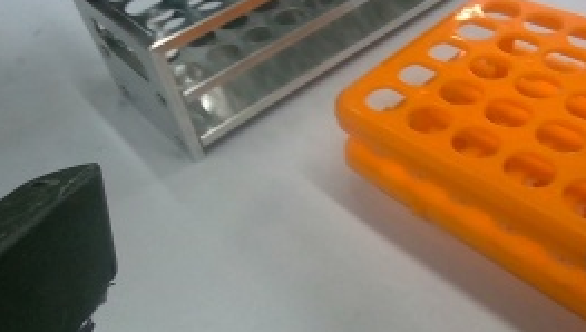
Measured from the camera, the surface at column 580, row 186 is 16cm away.
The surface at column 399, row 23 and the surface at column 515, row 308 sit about 21cm from each other.
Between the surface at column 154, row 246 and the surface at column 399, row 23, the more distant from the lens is the surface at column 399, row 23.
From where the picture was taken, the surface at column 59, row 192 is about 8cm away.
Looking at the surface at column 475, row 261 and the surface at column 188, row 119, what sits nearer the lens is the surface at column 475, row 261.
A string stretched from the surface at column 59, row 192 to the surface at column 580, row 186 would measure 16cm.
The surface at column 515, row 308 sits 18cm from the camera.
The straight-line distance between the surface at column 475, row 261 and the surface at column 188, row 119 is 15cm.
